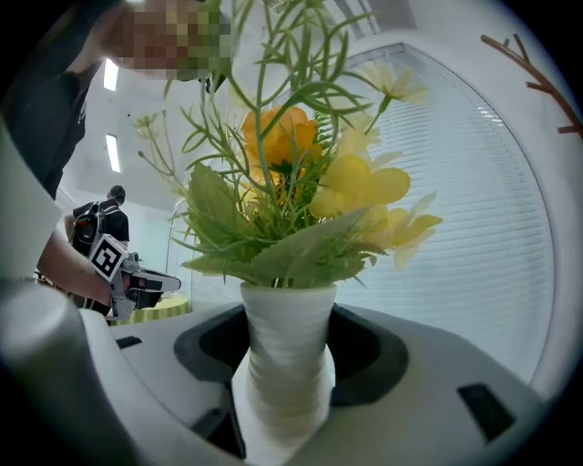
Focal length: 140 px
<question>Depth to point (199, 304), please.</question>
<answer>922 mm</answer>
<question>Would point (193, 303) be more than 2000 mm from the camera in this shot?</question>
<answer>no</answer>
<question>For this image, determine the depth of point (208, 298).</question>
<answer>833 mm</answer>
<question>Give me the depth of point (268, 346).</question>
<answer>70 mm</answer>
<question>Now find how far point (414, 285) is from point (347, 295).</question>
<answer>172 mm</answer>
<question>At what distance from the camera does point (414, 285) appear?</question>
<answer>244 mm</answer>
